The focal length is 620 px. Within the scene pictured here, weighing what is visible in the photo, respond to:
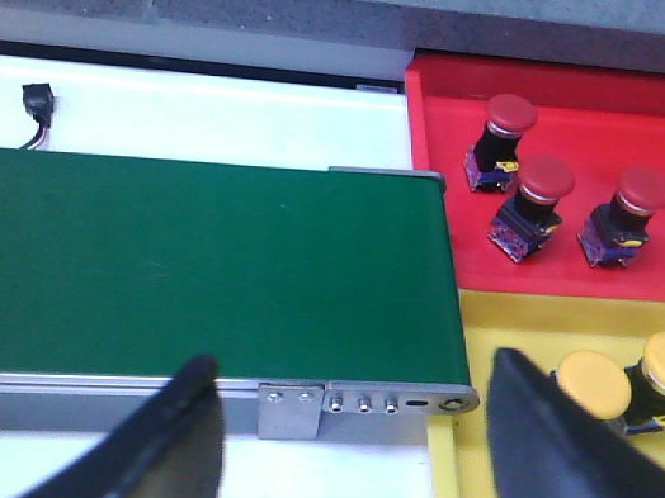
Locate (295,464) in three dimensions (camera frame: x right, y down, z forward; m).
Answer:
(-0.021, 0.122, 0.361)

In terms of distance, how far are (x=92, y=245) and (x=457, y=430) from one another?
238 mm

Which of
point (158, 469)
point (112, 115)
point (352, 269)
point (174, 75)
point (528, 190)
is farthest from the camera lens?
point (174, 75)

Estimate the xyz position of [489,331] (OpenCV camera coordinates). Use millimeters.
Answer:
(106, 56, 421)

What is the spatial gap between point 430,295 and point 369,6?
26.0 cm

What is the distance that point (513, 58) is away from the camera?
0.541m

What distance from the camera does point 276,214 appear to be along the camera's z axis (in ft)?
1.242

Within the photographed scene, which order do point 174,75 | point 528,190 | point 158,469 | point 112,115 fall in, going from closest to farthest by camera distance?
1. point 158,469
2. point 528,190
3. point 112,115
4. point 174,75

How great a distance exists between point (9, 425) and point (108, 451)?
0.316 metres

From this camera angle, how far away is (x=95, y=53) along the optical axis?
557 mm

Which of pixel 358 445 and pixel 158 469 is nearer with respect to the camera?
pixel 158 469

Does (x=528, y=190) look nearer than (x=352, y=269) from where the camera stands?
No

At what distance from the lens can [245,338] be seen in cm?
32.7

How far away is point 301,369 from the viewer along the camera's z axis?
319 mm

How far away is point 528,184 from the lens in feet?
1.332

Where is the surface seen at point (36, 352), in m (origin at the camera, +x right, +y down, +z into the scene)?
(-0.143, 0.050, 0.312)

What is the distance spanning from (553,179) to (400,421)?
18.5 centimetres

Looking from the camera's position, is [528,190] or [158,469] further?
[528,190]

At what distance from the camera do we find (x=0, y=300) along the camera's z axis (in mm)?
327

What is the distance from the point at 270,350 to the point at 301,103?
0.947ft

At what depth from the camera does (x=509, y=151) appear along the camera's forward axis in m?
0.463

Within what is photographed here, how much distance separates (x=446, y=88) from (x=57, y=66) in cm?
34.0

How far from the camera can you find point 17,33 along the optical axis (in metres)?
0.541
